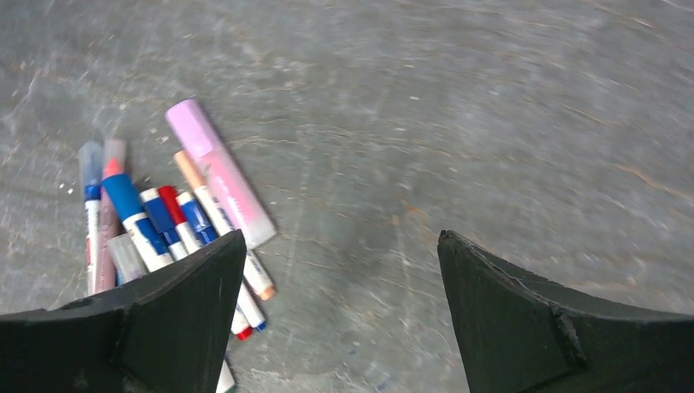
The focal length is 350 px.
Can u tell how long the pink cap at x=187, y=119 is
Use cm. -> Best guess, 4.1 cm.
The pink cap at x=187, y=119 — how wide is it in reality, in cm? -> Something like 2.4 cm.
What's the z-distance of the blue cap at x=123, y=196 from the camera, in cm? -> It's 23.3 cm away.
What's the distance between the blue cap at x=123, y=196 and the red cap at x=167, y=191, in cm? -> Around 2.6 cm.
